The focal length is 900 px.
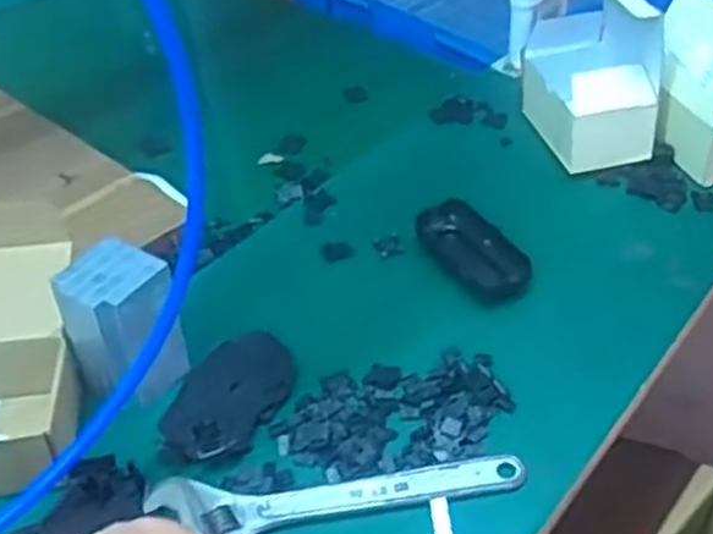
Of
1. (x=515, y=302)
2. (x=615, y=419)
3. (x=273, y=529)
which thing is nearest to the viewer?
(x=273, y=529)

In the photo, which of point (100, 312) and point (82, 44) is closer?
point (100, 312)

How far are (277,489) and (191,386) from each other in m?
0.107

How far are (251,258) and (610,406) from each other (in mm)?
318

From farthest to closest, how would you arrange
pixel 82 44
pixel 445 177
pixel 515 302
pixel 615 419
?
pixel 82 44 → pixel 445 177 → pixel 515 302 → pixel 615 419

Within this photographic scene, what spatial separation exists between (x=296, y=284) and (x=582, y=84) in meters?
0.305

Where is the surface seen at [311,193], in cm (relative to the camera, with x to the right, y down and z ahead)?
(-3.8, -6.7, 83.3)

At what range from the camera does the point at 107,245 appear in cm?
62.1

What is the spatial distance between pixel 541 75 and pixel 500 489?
0.424 metres

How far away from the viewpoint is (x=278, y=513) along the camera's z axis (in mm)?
577

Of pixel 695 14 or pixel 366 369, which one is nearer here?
pixel 366 369

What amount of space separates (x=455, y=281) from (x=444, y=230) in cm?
4.9

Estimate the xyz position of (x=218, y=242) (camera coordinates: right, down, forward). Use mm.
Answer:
(-113, -21, 797)

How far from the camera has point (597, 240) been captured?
758 millimetres

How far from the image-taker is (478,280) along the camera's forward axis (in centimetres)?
70.8

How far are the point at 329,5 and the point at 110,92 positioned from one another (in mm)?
354

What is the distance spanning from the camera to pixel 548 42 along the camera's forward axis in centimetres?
89.0

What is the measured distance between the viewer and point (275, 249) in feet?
2.538

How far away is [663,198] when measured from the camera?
0.803 m

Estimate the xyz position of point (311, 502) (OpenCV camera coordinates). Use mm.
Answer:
(-26, 148, 583)

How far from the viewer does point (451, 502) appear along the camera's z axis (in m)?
0.577

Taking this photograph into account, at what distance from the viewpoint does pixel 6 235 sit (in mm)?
676

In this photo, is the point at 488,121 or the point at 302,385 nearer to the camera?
the point at 302,385
